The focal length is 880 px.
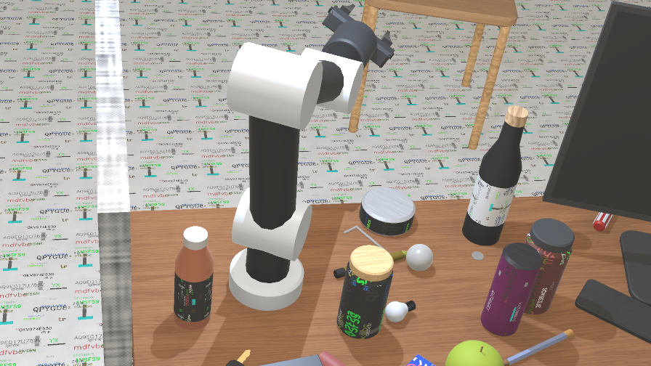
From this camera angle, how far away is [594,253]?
54.78 inches

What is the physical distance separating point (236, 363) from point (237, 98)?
0.362 metres

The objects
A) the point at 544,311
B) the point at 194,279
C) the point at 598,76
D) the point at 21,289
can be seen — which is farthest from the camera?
the point at 21,289

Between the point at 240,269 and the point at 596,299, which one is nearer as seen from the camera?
the point at 240,269

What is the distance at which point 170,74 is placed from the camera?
2.889m

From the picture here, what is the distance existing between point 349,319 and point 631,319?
1.389 feet

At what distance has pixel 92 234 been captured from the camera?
224.2cm

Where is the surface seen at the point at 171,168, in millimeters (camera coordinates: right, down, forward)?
(-437, -42, 2499)

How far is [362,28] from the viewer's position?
1.373m

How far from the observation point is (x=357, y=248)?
1.142 m

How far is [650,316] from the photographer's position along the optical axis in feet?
4.201

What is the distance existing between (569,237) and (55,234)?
4.740ft

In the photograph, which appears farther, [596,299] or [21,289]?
[21,289]

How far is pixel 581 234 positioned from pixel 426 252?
300 millimetres

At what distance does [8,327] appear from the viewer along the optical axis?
197.2 cm

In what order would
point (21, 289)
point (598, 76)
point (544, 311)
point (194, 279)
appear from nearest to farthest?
point (194, 279), point (598, 76), point (544, 311), point (21, 289)

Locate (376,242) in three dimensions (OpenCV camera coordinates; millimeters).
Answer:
(78, 90, 1347)

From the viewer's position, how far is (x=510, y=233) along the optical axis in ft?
4.606

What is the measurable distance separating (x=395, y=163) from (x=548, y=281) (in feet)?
4.758

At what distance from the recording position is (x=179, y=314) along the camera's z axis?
1150 mm

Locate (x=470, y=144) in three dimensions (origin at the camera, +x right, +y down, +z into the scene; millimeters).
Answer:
(453, -119, 2754)

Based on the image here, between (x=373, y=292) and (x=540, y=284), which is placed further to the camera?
(x=540, y=284)

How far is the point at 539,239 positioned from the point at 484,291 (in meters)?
0.143
